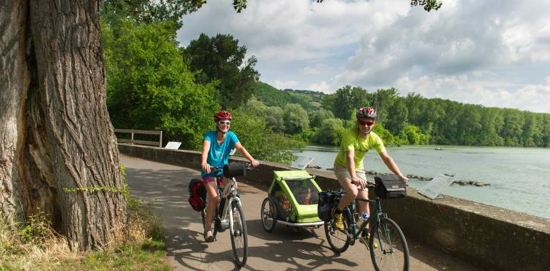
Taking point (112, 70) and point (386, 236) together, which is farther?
point (112, 70)

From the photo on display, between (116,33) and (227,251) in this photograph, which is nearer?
(227,251)

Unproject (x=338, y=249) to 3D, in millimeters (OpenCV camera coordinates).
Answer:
(773, 1378, 4848)

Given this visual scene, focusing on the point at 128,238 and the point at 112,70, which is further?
the point at 112,70

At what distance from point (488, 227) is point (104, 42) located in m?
34.6

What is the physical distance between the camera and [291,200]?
18.0 feet

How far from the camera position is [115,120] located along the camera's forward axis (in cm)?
2328

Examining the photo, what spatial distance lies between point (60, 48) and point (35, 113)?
0.81 meters

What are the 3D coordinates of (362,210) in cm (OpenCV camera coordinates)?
(102, 87, 466)

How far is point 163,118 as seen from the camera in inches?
877

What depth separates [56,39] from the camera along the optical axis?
168 inches

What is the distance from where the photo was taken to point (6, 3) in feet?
14.0

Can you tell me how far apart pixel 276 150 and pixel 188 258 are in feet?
58.2

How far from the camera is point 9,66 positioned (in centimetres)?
429

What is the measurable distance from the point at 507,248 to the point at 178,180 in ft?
26.2

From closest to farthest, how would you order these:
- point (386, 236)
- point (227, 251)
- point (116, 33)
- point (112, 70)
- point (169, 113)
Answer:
point (386, 236) → point (227, 251) → point (169, 113) → point (112, 70) → point (116, 33)

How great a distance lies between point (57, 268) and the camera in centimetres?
392

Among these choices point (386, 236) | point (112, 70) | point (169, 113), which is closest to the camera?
point (386, 236)

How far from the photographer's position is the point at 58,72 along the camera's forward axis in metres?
4.29

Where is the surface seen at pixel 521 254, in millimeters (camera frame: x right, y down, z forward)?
(2487, 1206, 4039)

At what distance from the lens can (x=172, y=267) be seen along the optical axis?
421 centimetres

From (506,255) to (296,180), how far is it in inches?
107

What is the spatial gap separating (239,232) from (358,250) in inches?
61.4
